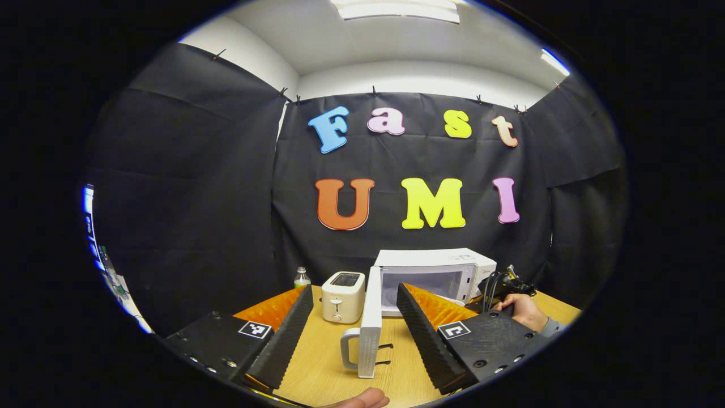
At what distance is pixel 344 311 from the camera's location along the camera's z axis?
1.525 ft

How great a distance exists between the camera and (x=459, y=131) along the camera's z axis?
89.9 centimetres

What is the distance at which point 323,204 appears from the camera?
0.923m

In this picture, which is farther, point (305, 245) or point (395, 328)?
point (305, 245)

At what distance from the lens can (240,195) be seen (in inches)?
28.83

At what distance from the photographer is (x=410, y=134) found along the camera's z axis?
939 millimetres

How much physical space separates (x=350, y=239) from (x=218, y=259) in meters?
0.662

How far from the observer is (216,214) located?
2.014 ft

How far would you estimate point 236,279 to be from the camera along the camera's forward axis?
0.656 meters

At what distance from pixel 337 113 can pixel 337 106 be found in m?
0.077

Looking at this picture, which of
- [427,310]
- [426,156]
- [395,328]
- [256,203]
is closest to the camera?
[427,310]

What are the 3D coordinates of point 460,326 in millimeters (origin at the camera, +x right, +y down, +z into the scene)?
(52, 70, 62)

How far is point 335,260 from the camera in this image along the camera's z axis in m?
0.874

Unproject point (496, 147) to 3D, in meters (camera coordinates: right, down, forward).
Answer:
(0.840, -0.414, 0.829)

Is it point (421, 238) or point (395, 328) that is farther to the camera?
point (421, 238)

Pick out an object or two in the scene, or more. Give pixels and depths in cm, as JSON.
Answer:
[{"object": "cream toaster", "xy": [343, 297], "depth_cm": 46.8}, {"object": "small bottle", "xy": [302, 277], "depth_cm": 54.9}, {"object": "white microwave", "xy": [433, 266], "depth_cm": 48.0}]

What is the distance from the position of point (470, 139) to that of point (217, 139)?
53.78 inches

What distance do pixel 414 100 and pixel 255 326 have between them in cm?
131.0
